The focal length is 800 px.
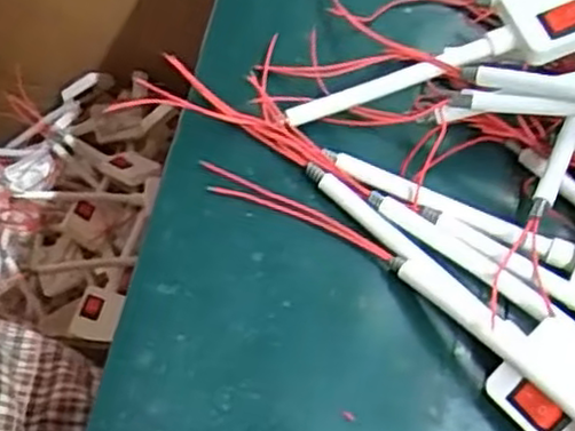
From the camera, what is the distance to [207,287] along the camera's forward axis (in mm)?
305

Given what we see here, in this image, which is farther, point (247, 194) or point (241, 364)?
point (247, 194)

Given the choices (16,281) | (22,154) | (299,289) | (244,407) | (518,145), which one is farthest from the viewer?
(22,154)

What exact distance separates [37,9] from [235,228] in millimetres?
543

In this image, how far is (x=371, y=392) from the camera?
28.8 cm

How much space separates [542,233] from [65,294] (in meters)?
0.512

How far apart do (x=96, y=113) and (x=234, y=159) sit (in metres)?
0.472

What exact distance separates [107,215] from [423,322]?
17.93 inches

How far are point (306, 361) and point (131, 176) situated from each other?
46.9 cm

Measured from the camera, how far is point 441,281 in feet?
1.000

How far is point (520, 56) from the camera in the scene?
0.344 metres

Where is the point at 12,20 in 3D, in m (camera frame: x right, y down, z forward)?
(-0.272, -0.193, 0.791)

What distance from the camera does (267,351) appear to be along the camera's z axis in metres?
0.294

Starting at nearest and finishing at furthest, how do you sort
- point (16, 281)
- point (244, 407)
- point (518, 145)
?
point (244, 407) → point (518, 145) → point (16, 281)

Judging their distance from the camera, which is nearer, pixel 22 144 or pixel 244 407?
pixel 244 407

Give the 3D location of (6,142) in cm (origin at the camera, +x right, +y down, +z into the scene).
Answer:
(-29.2, -7.6, 82.7)

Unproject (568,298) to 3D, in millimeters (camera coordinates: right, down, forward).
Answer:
(107, 32, 303)

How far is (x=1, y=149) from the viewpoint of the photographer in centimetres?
80.7

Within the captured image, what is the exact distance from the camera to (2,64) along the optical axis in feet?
2.751

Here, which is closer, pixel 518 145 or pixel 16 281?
pixel 518 145

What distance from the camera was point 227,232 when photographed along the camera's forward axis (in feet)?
1.044

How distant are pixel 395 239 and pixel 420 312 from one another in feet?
0.101

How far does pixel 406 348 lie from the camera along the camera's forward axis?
301mm
